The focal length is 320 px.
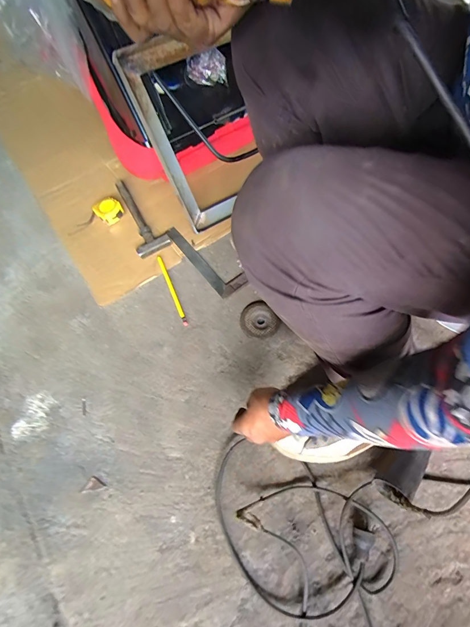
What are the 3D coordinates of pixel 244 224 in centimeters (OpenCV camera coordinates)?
(0.8, -7.1, 25.7)

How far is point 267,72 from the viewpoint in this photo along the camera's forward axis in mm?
351

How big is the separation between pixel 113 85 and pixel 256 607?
1.032 metres

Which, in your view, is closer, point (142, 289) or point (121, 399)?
point (121, 399)

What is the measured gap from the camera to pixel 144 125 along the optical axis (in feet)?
2.167

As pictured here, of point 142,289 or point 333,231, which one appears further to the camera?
point 142,289

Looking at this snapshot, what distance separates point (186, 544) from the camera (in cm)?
51.9

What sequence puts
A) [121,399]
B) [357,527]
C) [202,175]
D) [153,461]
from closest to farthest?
[357,527] → [153,461] → [121,399] → [202,175]

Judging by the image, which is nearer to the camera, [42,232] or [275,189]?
[275,189]

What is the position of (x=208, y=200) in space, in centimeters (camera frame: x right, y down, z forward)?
(-7.3, -31.3, 88.6)

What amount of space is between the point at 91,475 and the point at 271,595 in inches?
13.86

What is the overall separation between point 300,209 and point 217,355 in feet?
1.507

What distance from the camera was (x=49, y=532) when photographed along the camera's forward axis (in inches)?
21.58

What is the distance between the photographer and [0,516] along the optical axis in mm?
573

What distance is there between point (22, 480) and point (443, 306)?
71.7 cm

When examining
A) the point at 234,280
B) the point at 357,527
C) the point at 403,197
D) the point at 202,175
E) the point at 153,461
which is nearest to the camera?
the point at 403,197

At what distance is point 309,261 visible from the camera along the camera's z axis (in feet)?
0.816

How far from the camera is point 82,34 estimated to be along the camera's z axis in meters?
0.684

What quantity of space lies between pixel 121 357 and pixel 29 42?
3.576 feet

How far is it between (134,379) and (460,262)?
0.581 meters

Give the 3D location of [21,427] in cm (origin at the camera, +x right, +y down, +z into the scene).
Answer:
(-42.0, 22.4, 63.2)

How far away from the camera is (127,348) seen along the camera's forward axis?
0.682 meters

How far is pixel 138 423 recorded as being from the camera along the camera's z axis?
0.611 meters
